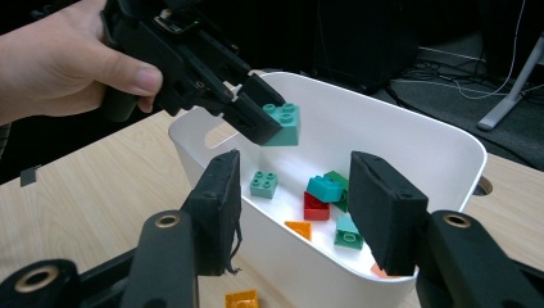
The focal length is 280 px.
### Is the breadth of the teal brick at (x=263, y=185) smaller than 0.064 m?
yes

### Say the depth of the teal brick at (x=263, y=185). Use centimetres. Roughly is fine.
38

